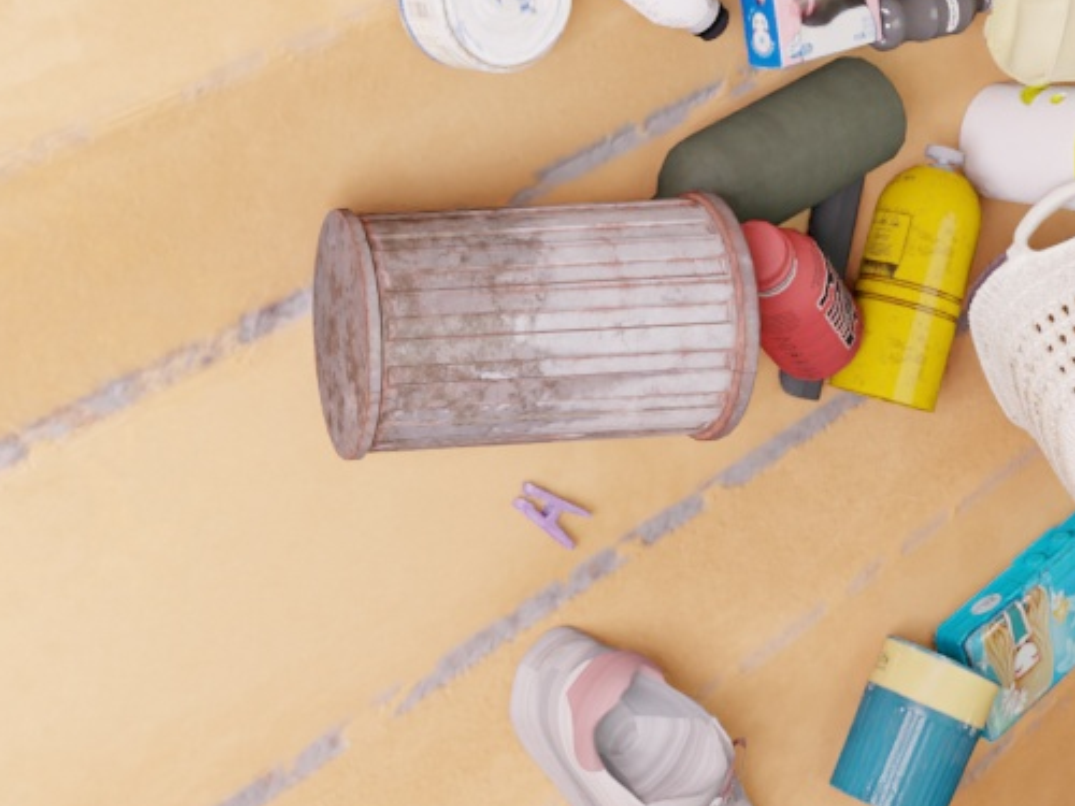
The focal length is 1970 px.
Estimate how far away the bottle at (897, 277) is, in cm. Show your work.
Opposite edges: (952, 150), (879, 400)
True size ≈ 16.5 cm
Size in the image = √((952 - 879)² + (400 - 150)²) = 260 px
Distance from the camera = focal length · true size / size in the image = 1970 · 16.5 / 260 = 125.0 cm
